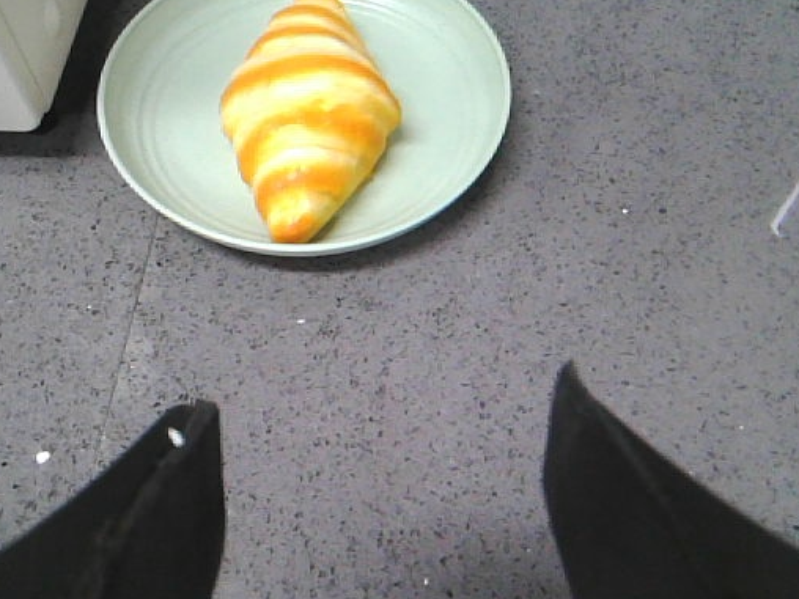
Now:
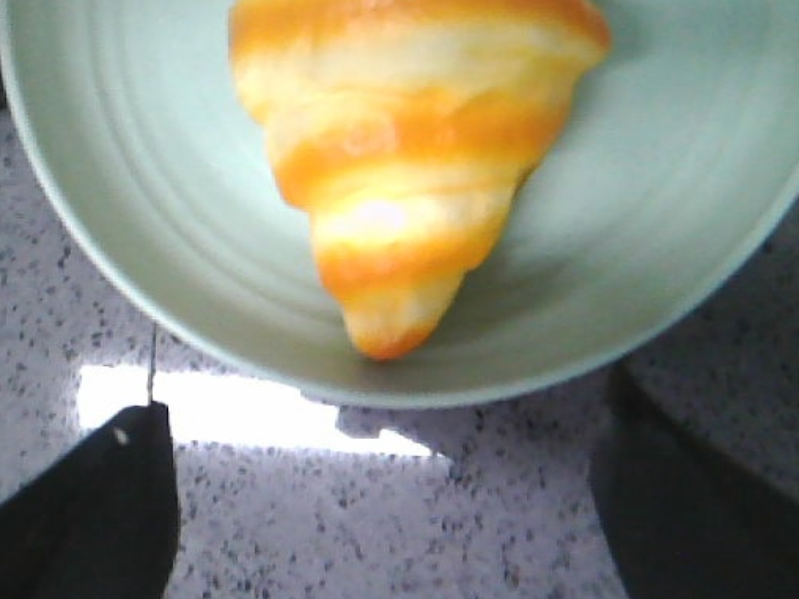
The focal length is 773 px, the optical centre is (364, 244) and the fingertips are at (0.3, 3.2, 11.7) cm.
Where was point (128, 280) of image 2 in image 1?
[157, 202]
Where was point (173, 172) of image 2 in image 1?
[175, 182]
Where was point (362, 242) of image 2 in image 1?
[282, 169]
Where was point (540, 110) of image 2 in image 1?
[369, 124]
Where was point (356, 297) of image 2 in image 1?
[276, 198]
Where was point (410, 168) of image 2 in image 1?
[308, 133]
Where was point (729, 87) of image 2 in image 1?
[459, 156]
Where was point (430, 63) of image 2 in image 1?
[319, 87]
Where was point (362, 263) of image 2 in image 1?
[282, 178]
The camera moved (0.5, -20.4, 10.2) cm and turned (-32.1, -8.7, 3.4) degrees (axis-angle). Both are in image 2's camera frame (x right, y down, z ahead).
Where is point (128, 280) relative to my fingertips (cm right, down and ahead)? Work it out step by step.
In image 1: (157, 202)
Lens distortion: small
Without the rotation = (157, 202) rotated by (32.1, 8.7, -3.4) degrees = (235, -279)
Parallax in y = -279 − 280 = -559 px
Pixels from centre = -279 − 244 = -523 px
Depth = (focal length × move down − pixels from centre × move ahead) / parallax = (773 × (-20.4) − (-523) × 10.2) / (-559) = (-15769.2 − (-5334.6)) / (-559) = -10434.6 / (-559) = 18.7 cm
Right of the camera = (x − centre x) × depth / focal length = (128 − 364) × 18.7 / 773 = -5.7 cm
Down from the camera = (y − centre y) × depth / focal length = (280 − 244) × 18.7 / 773 = 0.9 cm
Offset = (right, down, depth) − fingertips = (-5.7, 0.9, 18.7) − (0.3, 3.2, 11.7) = (-6.0, -2.3, 7.0) cm
If I closed now, would that point be between the fingertips? no
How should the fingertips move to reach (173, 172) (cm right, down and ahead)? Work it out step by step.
In image 1: (175, 182)
Lens distortion: small
Without the rotation = (175, 182) rotated by (32.1, 8.7, -3.4) degrees = (251, -310)
Parallax in y = -310 − 172 = -482 px
Pixels from centre = -310 − 244 = -554 px
Depth = (focal length × move down − pixels from centre × move ahead) / parallax = (773 × (-20.4) − (-554) × 10.2) / (-482) = (-15769.2 − (-5650.8)) / (-482) = -10118.4 / (-482) = 21.0 cm
Right of the camera = (x − centre x) × depth / focal length = (173 − 364) × 21.0 / 773 = -5.2 cm
Down from the camera = (y − centre y) × depth / focal length = (172 − 244) × 21.0 / 773 = -2.0 cm
Offset = (right, down, depth) − fingertips = (-5.2, -2.0, 21.0) − (0.3, 3.2, 11.7) = (-5.5, -5.2, 9.3) cm
If I closed now, would that point be between the fingertips? no
